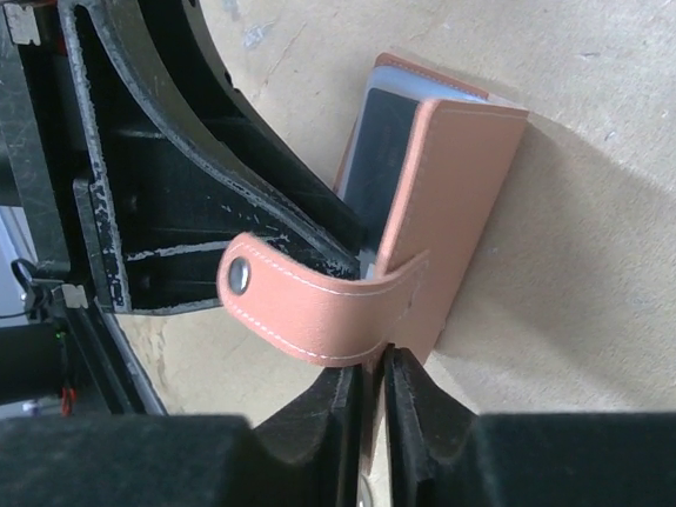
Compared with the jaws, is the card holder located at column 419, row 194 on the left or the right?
right
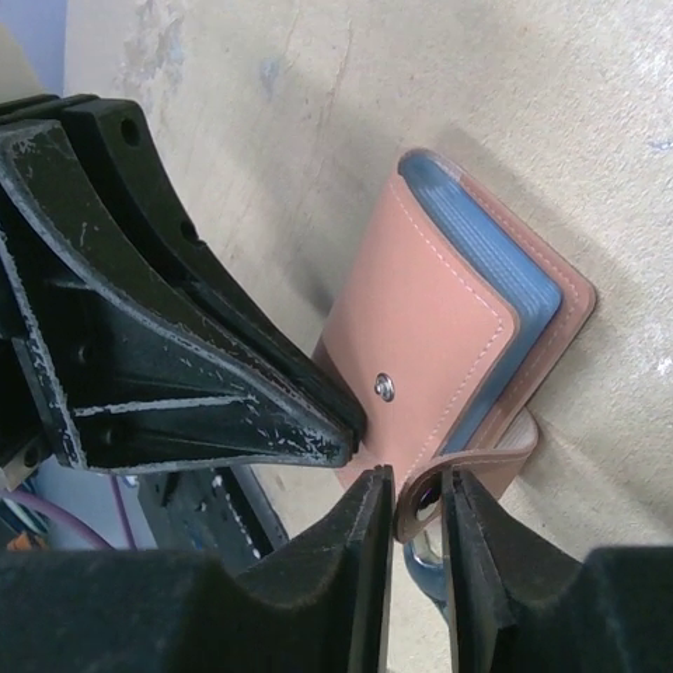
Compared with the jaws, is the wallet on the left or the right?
right
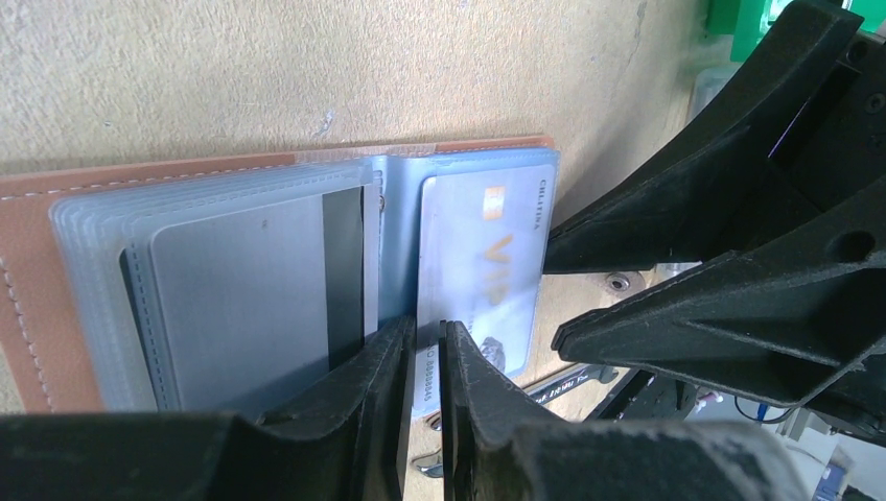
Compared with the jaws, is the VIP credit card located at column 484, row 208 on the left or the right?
right
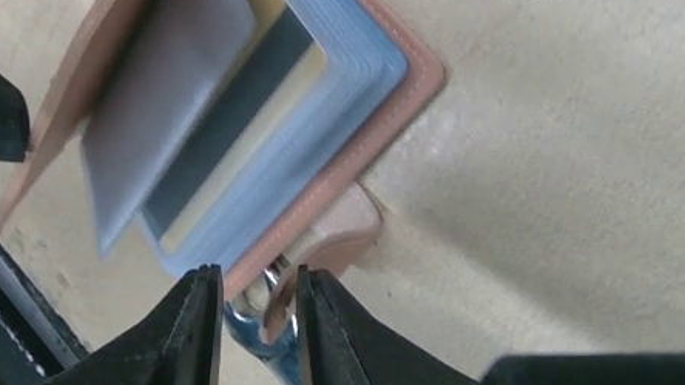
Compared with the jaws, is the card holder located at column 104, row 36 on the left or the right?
left
